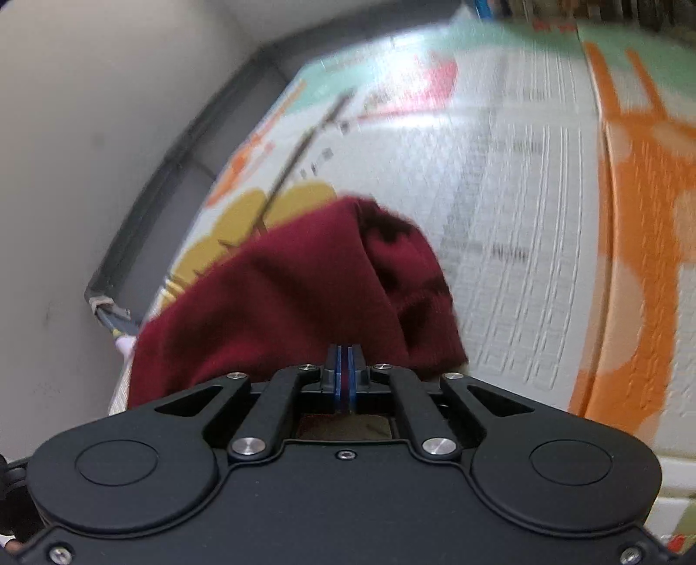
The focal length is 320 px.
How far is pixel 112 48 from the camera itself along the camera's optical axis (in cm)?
80.8

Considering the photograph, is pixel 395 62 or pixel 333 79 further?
pixel 333 79

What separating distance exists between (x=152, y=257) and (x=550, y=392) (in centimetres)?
140.4

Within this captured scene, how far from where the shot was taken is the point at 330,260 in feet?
0.646

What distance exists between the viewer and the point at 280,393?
0.079 meters

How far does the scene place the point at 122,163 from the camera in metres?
1.014

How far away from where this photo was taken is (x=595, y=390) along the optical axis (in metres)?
0.141

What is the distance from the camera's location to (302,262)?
0.206 metres

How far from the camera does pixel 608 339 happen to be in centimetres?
14.9

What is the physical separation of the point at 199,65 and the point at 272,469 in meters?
1.637

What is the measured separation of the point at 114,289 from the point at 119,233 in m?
0.227

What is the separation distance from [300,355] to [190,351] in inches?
4.34

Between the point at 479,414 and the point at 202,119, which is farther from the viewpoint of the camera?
the point at 202,119

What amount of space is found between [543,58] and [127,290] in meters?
1.451

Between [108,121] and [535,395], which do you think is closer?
[535,395]

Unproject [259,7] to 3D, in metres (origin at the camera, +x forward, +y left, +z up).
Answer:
(1.111, 0.420, 1.288)

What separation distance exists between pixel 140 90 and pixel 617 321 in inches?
60.87

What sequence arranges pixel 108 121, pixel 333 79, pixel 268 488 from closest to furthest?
pixel 268 488, pixel 333 79, pixel 108 121

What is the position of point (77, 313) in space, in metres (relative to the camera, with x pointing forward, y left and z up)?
(0.946, 1.056, -0.141)

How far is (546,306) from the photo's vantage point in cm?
18.0

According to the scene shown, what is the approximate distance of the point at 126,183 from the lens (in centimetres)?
104.6

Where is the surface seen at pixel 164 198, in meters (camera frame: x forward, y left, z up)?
(1.192, 0.771, 0.331)

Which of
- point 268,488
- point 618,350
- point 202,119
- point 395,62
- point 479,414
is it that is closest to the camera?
point 268,488
